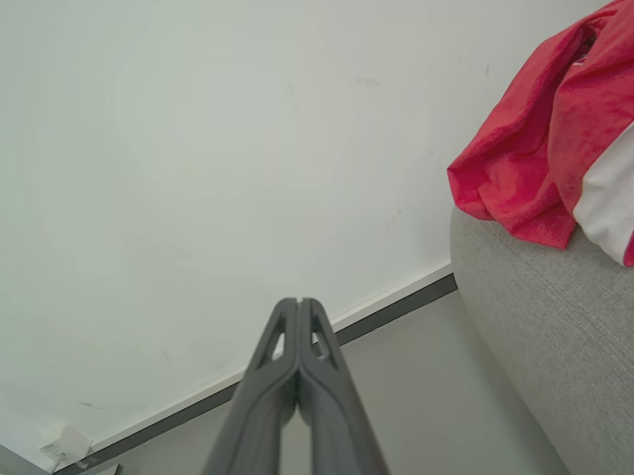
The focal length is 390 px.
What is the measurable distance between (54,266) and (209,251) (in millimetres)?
301

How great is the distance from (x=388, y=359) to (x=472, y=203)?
1.566ft

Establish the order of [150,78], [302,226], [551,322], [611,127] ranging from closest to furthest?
[611,127] < [551,322] < [150,78] < [302,226]

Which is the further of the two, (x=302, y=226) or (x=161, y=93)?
(x=302, y=226)

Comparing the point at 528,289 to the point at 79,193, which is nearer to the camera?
the point at 528,289

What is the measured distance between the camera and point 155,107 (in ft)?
1.99

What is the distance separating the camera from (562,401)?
25.6 cm

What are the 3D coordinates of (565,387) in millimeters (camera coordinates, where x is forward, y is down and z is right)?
(250, 100, 167)

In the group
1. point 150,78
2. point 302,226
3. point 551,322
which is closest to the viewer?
point 551,322

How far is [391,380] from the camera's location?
0.69m

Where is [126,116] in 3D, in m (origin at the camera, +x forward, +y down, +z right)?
(0.608, -0.187, -0.296)

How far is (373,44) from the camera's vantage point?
1.932ft

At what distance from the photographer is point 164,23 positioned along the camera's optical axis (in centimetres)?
56.1

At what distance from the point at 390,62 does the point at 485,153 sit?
0.33 metres

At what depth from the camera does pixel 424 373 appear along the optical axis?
26.14 inches

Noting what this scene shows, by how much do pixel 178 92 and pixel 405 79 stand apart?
34.2 centimetres

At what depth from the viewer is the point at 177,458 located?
0.82 metres

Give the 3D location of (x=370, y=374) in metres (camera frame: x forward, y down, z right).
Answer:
(0.725, 0.266, 0.102)

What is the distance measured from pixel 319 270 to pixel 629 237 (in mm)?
556

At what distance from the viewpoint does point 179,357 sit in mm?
821

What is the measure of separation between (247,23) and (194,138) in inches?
7.16

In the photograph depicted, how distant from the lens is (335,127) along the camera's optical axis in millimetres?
635

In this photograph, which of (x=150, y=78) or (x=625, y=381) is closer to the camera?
(x=625, y=381)
